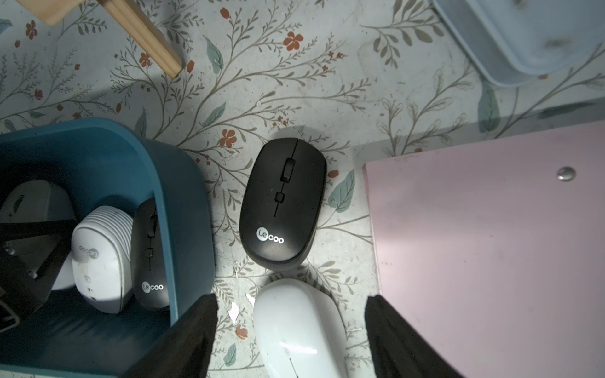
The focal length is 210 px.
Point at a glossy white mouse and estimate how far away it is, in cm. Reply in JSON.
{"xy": [299, 330], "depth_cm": 15.4}
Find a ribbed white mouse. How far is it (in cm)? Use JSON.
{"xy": [98, 258], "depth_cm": 18.6}
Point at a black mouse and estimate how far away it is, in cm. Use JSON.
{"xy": [150, 255], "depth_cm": 17.5}
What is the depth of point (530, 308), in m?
0.14
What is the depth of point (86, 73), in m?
0.21
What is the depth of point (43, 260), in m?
0.17
